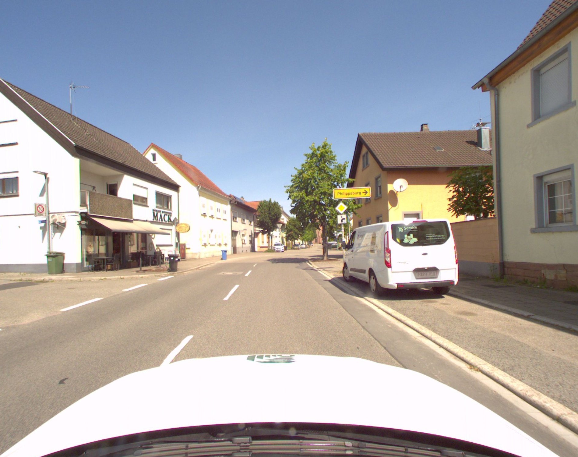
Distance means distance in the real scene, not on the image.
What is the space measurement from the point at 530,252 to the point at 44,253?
20.5 meters

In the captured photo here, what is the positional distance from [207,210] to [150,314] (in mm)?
26212

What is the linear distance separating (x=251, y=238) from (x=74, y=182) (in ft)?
114

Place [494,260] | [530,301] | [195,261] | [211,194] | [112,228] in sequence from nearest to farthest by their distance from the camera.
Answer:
[530,301] < [494,260] < [112,228] < [195,261] < [211,194]

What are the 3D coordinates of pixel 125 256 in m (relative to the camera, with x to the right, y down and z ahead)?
(-10.47, 1.78, 17.89)

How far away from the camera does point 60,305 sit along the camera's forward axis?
7.17 metres

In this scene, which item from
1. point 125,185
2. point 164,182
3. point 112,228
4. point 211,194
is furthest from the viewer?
point 211,194

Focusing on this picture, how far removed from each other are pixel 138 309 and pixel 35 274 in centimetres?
1253

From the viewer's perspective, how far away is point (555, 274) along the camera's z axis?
8282 millimetres

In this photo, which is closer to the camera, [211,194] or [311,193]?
[311,193]

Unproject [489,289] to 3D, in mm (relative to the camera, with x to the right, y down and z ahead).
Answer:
(5317, 1627, 8299)

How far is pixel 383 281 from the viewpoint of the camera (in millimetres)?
7582

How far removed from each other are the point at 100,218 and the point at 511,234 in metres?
18.3

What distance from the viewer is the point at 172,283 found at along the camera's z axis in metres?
11.3

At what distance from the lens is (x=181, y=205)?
29129 mm

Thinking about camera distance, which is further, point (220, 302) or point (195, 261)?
point (195, 261)

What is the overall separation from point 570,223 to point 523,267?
173 cm

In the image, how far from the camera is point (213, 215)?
32878 millimetres

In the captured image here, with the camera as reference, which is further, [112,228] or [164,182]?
[164,182]

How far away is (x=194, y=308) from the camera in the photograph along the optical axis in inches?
267

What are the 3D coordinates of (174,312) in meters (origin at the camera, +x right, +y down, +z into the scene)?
(-2.63, 1.89, 6.48)

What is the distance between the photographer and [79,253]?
569 inches

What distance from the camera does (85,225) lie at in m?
15.0
